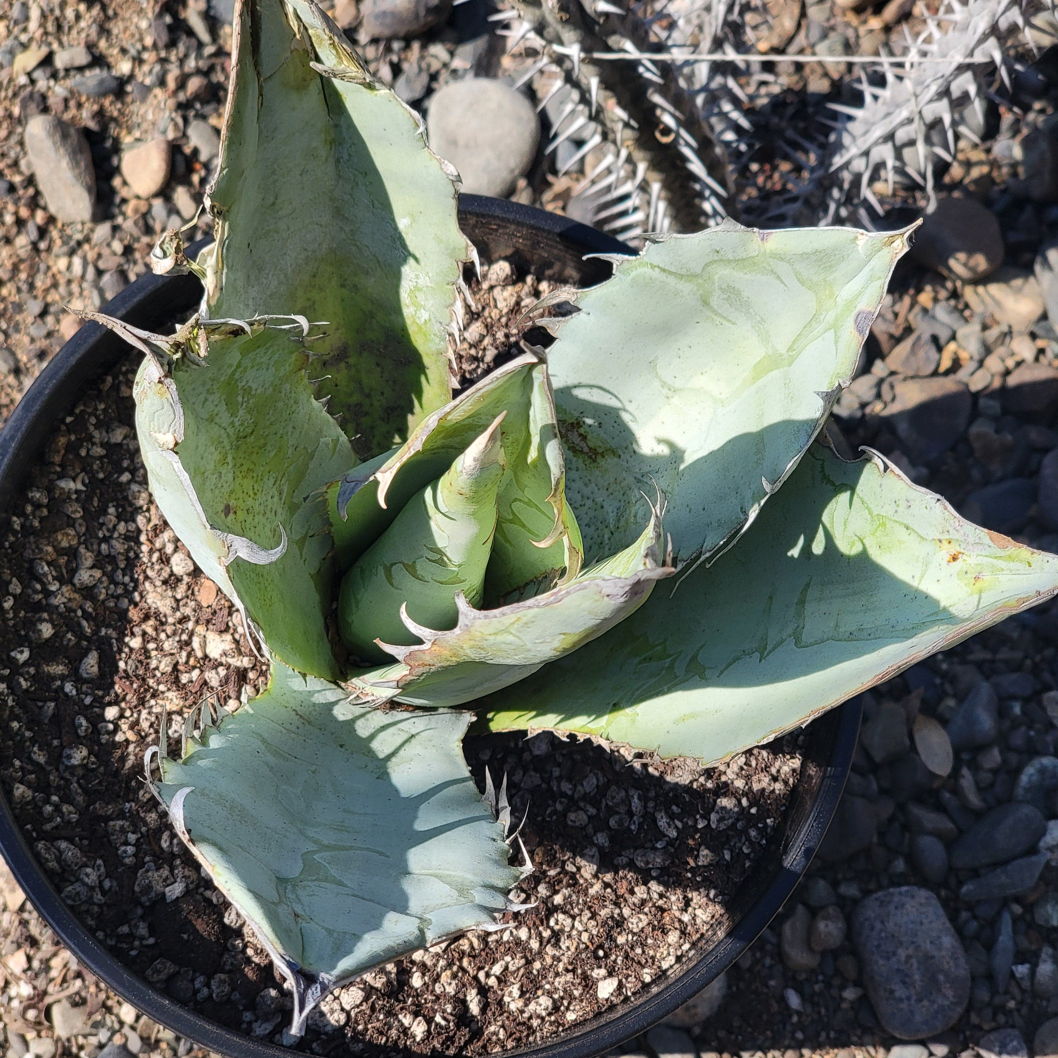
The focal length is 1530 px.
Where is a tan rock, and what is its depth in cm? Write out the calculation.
Position in the image: (1008, 297)
Opposite edges: (963, 291), (1043, 305)
Apparent span = sqrt((1043 - 963)^2 + (305 - 291)^2) = 81 px
True span: about 4.2 cm
Depth = focal length * true span / apparent span = 1530 * 4.2 / 81 = 79.3 cm
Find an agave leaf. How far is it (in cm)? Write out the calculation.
Position in the image: (339, 831)
Opposite edges: (159, 754), (501, 910)
Apparent span = sqrt((501 - 159)^2 + (910 - 754)^2) = 376 px
True span: about 10.9 cm
Depth = focal length * true span / apparent span = 1530 * 10.9 / 376 = 44.4 cm
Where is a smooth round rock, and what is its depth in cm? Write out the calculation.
Position in the image: (911, 962)
Opposite edges: (888, 889), (933, 1035)
Apparent span = sqrt((933 - 888)^2 + (1035 - 889)^2) = 153 px
True span: about 6.7 cm
Depth = focal length * true span / apparent span = 1530 * 6.7 / 153 = 67.0 cm
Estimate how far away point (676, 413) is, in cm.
49.9
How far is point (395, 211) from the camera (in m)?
0.50
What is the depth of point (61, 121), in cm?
74.1
